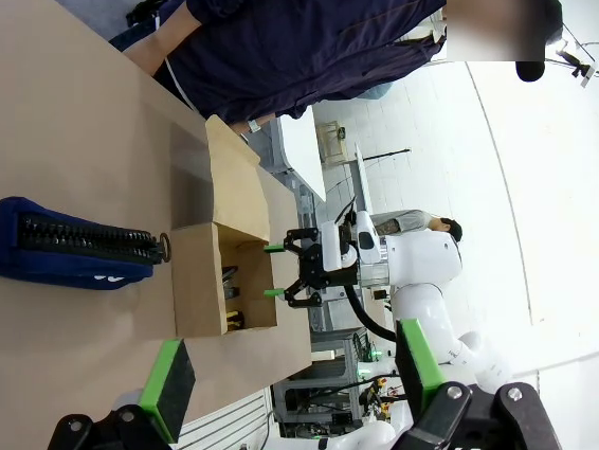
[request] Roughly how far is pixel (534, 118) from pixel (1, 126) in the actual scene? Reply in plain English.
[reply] About 4.98 m, straight-line.
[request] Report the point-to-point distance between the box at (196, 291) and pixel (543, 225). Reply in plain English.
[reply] I get 4.32 m.
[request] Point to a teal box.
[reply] There isn't a teal box in this view.
